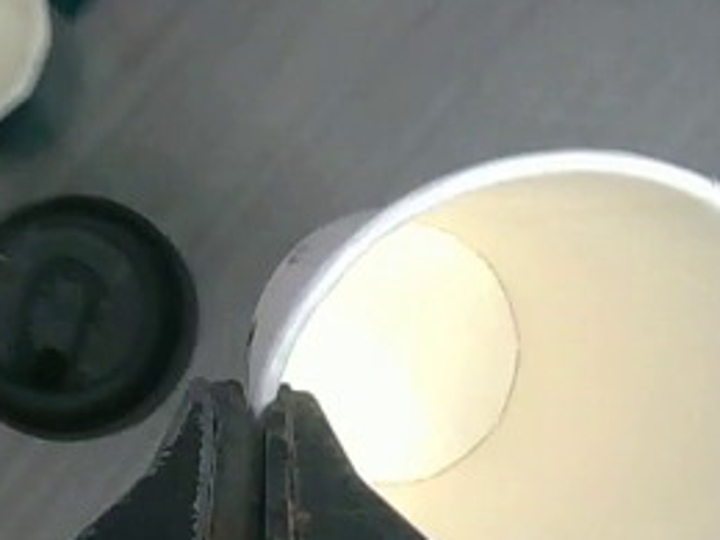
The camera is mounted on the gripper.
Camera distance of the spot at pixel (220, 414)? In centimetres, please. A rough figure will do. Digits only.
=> 12
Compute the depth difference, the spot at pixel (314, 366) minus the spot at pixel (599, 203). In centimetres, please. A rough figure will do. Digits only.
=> 5
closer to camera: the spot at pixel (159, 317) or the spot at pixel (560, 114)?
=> spot at pixel (159, 317)
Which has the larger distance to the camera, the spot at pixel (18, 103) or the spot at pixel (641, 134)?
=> spot at pixel (641, 134)
